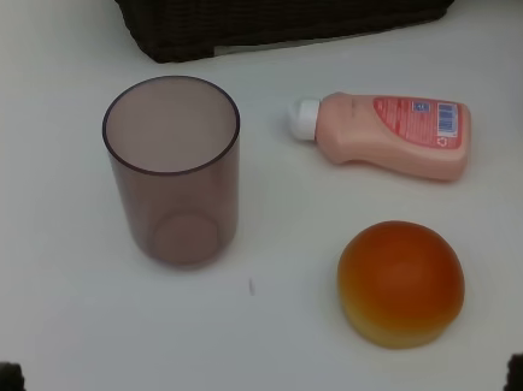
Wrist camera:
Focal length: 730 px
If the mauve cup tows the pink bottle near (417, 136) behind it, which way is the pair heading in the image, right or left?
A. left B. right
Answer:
A.
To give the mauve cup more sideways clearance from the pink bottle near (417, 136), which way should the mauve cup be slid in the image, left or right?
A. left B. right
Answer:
A.
